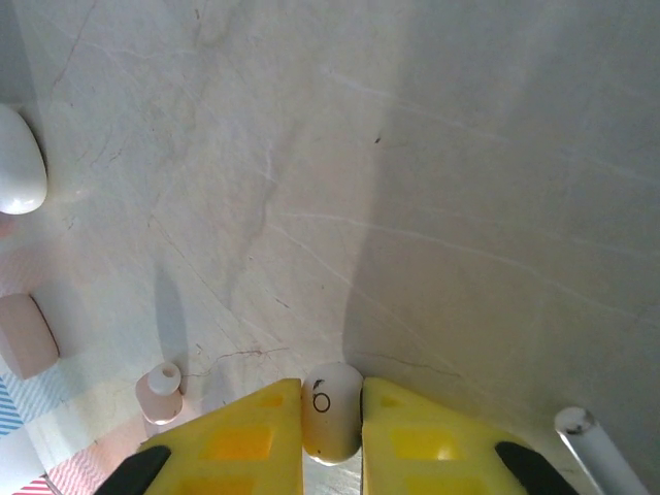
[request] When you look at this picture and think about how far things are from the camera, which would you say is nearer, the white earbud at (330,416) or the pale pink earbud at (158,392)?
[reply] the white earbud
[request] point (297,64) or point (279,291) nearer to camera
[reply] point (297,64)
[request] Guess how far point (344,303) is from the lens. In meters, please.
[reply] 0.09 metres
[request] Point (212,61) and point (400,23): which of them is farther from the lens?
[reply] point (212,61)
[request] Say the depth of point (204,375). In meters, please.
[reply] 0.15 metres
